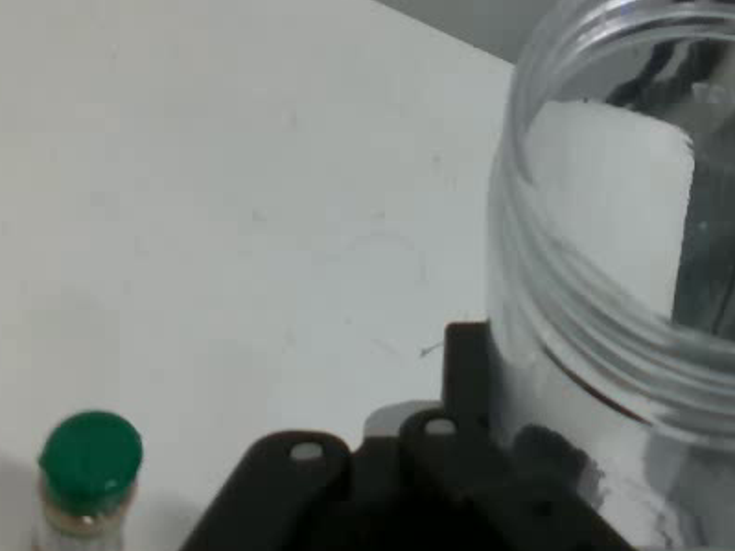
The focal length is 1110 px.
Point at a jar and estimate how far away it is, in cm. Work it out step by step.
Location: (91, 457)
Opposite edges: (39, 488), (127, 507)
Apparent size = √((127 − 39)² + (507 − 488)²) = 90 px
True size ≈ 3.5 cm
Depth = focal length × true size ÷ apparent size = 1110 × 3.5 ÷ 90 = 43.2 cm
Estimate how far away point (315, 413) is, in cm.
58.6
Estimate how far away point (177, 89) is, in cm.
68.1
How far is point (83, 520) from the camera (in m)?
0.44
